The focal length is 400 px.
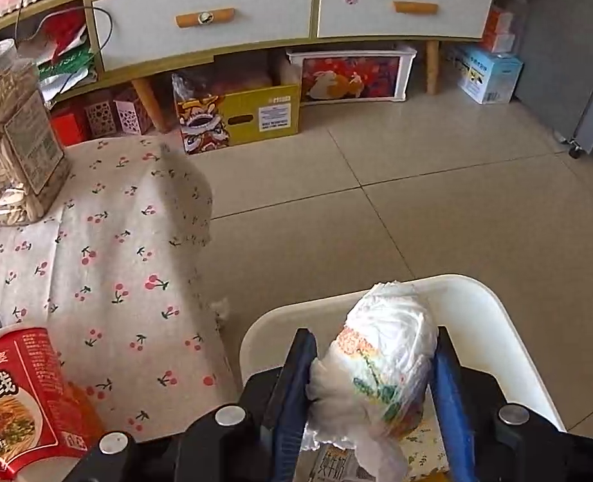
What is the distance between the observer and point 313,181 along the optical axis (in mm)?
818

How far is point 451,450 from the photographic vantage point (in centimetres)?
7.3

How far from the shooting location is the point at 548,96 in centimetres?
91.8

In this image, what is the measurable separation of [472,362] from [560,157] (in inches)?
33.54

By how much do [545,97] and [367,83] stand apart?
1.743ft

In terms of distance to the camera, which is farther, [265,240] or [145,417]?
[265,240]

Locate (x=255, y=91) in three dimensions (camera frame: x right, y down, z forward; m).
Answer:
(-0.097, -0.320, 0.818)

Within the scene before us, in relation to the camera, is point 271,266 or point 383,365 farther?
point 271,266

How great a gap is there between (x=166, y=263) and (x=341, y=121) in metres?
0.773

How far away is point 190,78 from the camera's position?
34.17 inches

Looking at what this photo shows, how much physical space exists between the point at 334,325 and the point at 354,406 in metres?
0.230

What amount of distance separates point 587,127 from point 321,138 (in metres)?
0.716

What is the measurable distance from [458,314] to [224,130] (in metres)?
0.686

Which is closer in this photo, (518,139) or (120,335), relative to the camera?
(120,335)

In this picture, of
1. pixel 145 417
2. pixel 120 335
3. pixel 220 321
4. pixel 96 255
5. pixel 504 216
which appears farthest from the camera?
pixel 504 216

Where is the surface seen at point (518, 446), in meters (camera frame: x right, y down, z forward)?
(0.040, 0.040, 0.060)

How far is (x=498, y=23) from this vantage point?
2.980ft

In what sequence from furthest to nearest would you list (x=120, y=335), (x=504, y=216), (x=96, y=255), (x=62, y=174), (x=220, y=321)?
(x=504, y=216) > (x=220, y=321) > (x=62, y=174) > (x=96, y=255) > (x=120, y=335)

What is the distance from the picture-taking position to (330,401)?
0.100 m

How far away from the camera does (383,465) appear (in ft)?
0.299

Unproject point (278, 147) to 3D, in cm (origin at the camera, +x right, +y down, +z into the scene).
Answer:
(-4.6, -21.4, 89.5)

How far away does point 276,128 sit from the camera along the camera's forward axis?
0.895 m

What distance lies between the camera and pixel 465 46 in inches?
40.73
